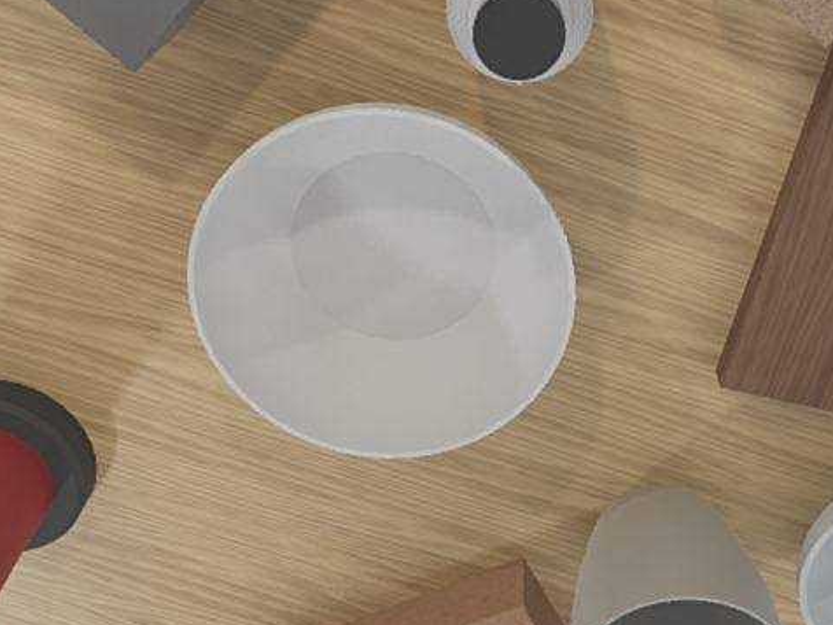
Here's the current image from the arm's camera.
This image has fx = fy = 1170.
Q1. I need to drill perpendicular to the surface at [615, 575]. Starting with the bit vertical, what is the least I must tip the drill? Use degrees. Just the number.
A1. 86

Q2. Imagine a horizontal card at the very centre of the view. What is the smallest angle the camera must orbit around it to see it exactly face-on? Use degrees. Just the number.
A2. 28

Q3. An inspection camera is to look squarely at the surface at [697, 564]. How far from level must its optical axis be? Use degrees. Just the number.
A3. 4

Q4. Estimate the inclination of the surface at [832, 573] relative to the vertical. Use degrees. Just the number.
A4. 45

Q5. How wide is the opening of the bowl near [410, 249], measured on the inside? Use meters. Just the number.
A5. 0.153

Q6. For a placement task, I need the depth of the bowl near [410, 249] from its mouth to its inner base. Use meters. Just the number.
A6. 0.046

